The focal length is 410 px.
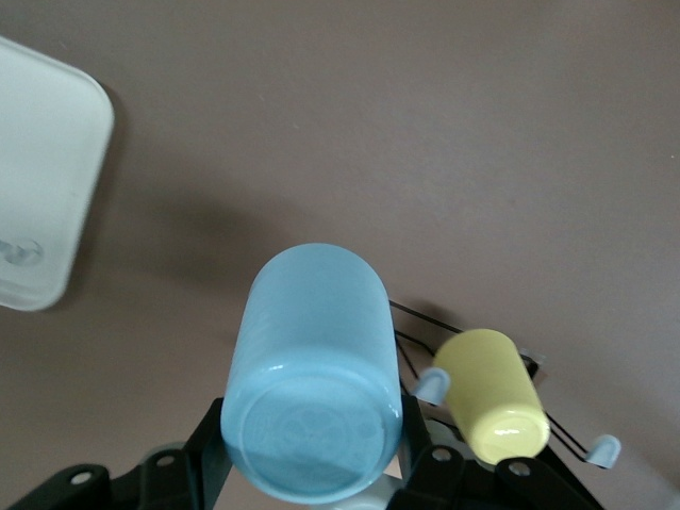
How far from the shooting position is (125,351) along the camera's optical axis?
40.7 centimetres

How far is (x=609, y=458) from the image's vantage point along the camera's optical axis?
0.952 feet

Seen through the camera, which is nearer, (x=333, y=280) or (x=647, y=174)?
(x=333, y=280)

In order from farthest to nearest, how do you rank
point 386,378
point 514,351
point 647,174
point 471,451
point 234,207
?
point 647,174 → point 234,207 → point 514,351 → point 471,451 → point 386,378

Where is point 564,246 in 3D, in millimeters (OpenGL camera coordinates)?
(237, 9, -432)

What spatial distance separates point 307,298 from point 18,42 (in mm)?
367

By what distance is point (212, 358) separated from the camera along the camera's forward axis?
0.419 metres

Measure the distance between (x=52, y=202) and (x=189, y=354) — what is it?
7.36 inches

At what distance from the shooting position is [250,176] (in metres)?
0.384

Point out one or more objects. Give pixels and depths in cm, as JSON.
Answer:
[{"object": "light blue cup", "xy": [315, 401], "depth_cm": 12.4}]

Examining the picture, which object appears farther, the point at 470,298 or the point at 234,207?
the point at 470,298

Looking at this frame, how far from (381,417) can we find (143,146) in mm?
340

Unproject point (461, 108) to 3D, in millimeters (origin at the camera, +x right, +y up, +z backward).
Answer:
(115, 139, -390)

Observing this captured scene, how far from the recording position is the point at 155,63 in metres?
0.355

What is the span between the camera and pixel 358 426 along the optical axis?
12.7 centimetres

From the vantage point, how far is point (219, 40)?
1.169ft

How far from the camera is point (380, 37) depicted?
0.369 m

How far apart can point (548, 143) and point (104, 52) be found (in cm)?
41.4
